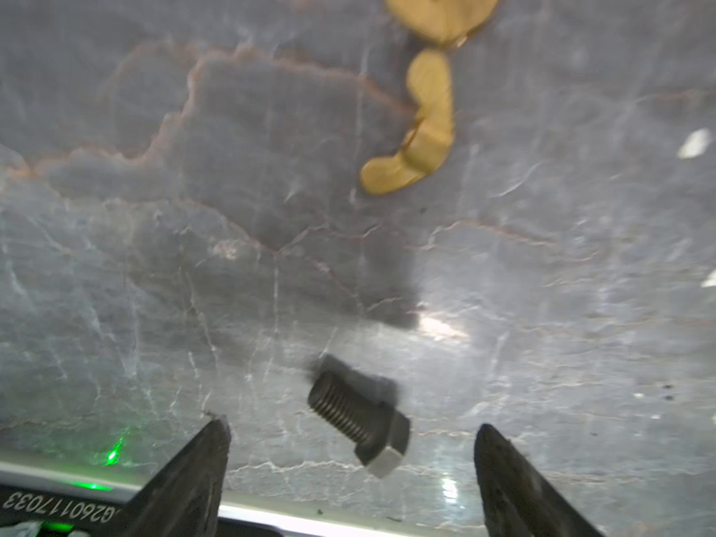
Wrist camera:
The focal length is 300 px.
Tell me if the spot at 210,211 is nearer to the camera than 0.2 m. Reply YES or NO.
YES.
Tell me if the spot at 386,117 is nearer to the camera than 0.06 m. Reply YES or NO.
NO.
Tell me if the spot at 445,390 is nearer to the camera than 0.07 m. Reply YES or NO.
NO.
Tell me if the spot at 218,274 is nearer to the camera than 0.053 m. Reply YES or NO.
NO.
